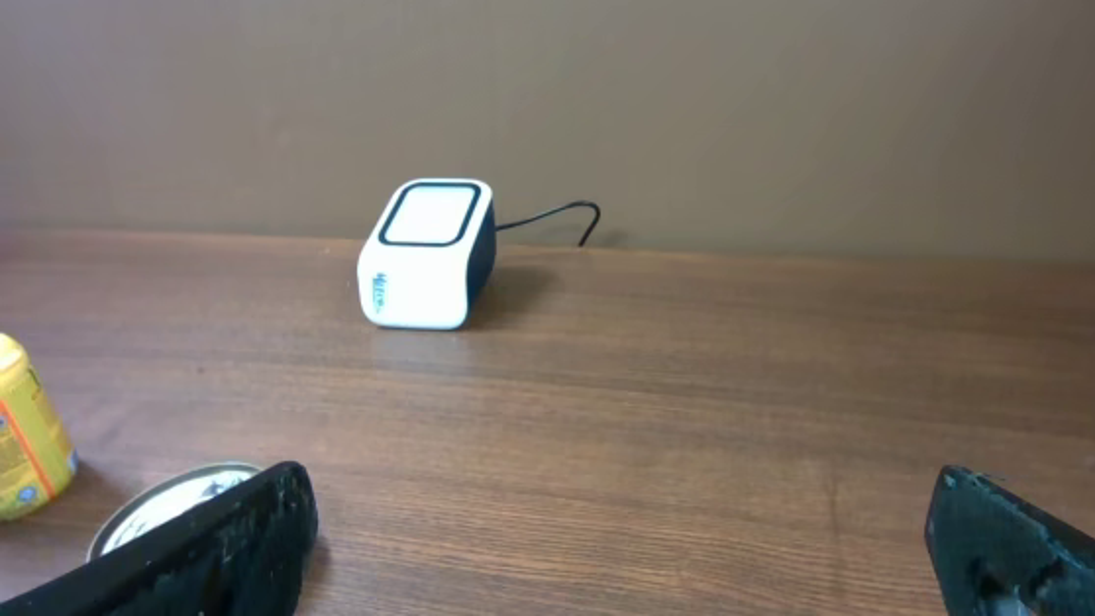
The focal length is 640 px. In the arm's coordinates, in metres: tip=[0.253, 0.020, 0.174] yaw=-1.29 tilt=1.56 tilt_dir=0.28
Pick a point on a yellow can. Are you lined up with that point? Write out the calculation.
Yellow can: at (36, 452)
Spot straight below the gripper: below the image
Offset right in the image ~ -0.317 m
Offset up in the image ~ 0.190 m
Image right, in the arm's axes = (cos(yaw), sin(yaw)) = (cos(-1.29), sin(-1.29)) = (0.277, -0.961)
Image up, in the arm's axes = (-sin(yaw), cos(yaw)) = (0.961, 0.277)
Move = offset right * image right + offset up * image up = -0.317 * (0.277, -0.961) + 0.190 * (0.961, 0.277) = (0.095, 0.357) m
New position = tip + move = (0.253, 0.020) + (0.095, 0.357) = (0.348, 0.377) m
Length of the move = sqrt(0.095**2 + 0.357**2) = 0.369 m
Lined up (within 0.02 m)? 0.369 >= 0.02, so no
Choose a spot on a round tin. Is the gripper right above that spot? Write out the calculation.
Round tin: at (193, 487)
Spot straight below the gripper: below the image
Offset right in the image ~ -0.214 m
Offset up in the image ~ 0.162 m
Image right, in the arm's axes = (cos(yaw), sin(yaw)) = (cos(-1.29), sin(-1.29)) = (0.277, -0.961)
Image up, in the arm's axes = (-sin(yaw), cos(yaw)) = (0.961, 0.277)
Move = offset right * image right + offset up * image up = -0.214 * (0.277, -0.961) + 0.162 * (0.961, 0.277) = (0.096, 0.251) m
New position = tip + move = (0.253, 0.020) + (0.096, 0.251) = (0.349, 0.271) m
Length of the move = sqrt(0.096**2 + 0.251**2) = 0.269 m
Lined up (within 0.02 m)? 0.269 >= 0.02, so no
